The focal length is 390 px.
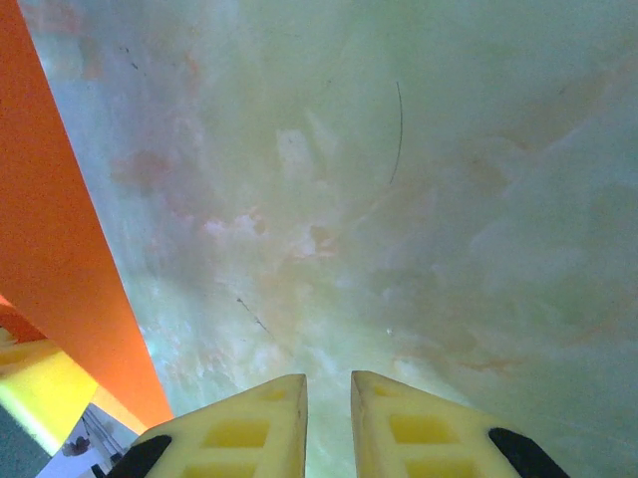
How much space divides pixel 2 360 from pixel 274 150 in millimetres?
116

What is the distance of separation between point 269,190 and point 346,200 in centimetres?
3.2

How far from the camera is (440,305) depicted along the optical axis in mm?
89

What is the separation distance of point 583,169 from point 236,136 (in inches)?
3.88

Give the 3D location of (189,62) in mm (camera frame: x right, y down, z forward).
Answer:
(-46, -62, 135)

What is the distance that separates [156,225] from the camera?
197 mm

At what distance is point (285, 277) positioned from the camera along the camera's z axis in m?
0.129

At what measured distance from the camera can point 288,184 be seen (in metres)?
0.115

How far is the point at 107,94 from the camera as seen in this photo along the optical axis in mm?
196

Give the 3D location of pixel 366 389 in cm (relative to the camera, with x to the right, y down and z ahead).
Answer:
(0.9, 3.1, 7.9)

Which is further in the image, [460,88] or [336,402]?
[336,402]

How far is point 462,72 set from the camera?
0.236ft

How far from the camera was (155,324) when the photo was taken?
0.792 ft

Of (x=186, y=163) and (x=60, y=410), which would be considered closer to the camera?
(x=60, y=410)

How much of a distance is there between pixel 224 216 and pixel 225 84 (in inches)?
1.86

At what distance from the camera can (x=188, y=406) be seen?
0.785 ft

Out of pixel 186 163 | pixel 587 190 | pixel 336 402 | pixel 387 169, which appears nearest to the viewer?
pixel 587 190
